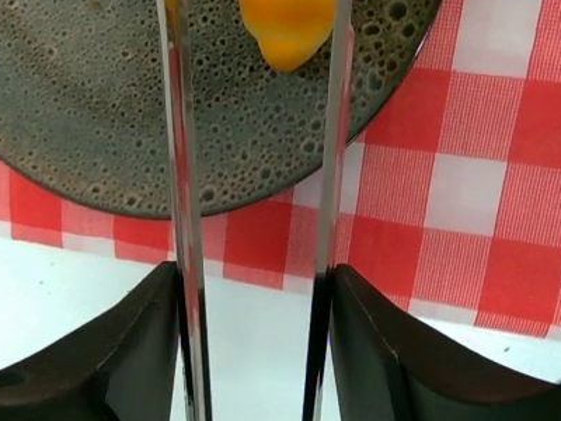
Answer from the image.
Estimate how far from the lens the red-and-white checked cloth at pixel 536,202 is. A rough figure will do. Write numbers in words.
twenty-two centimetres

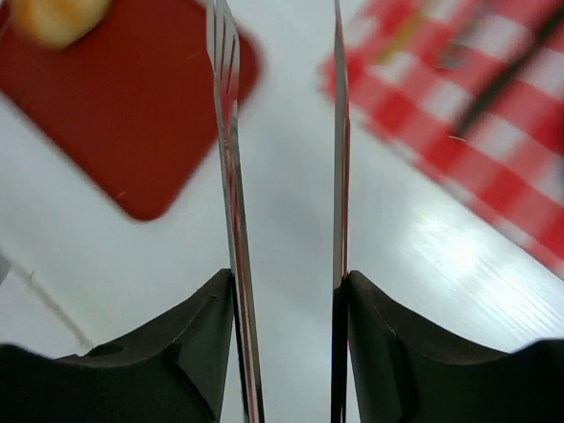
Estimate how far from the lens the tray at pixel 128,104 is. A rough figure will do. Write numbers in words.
forty-one centimetres

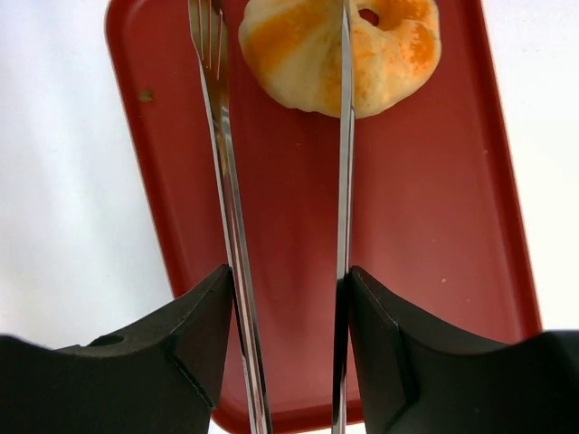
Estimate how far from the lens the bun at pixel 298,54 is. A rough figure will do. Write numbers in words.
eighteen centimetres

